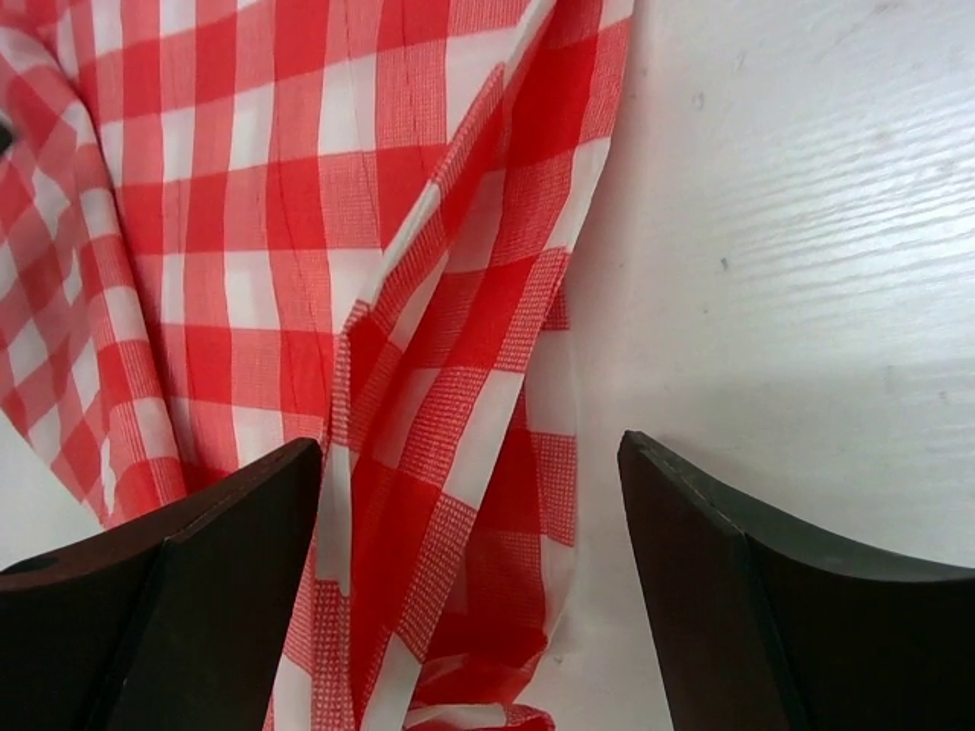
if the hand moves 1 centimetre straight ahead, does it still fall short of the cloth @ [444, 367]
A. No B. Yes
B
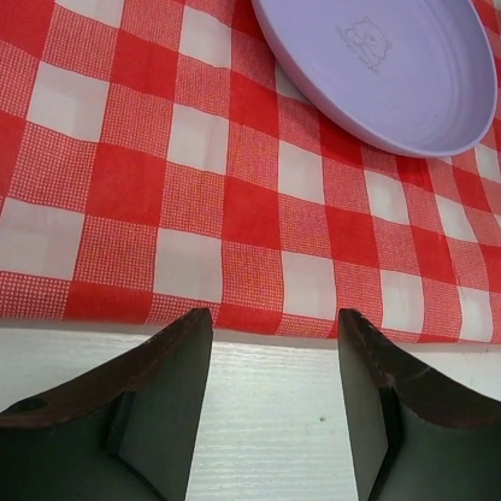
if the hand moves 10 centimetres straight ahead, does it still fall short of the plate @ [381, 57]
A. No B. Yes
B
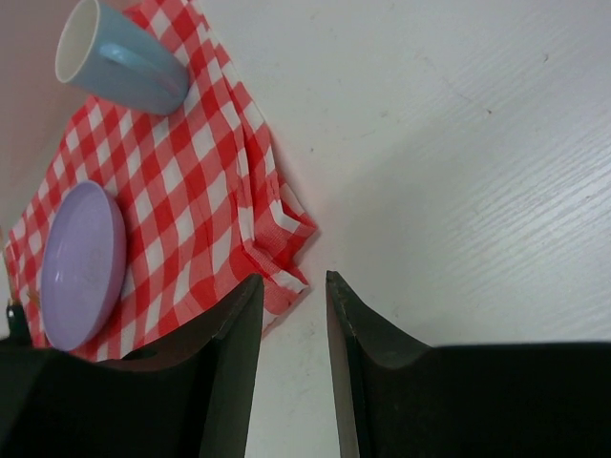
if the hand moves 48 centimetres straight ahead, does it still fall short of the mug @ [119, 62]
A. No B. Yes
A
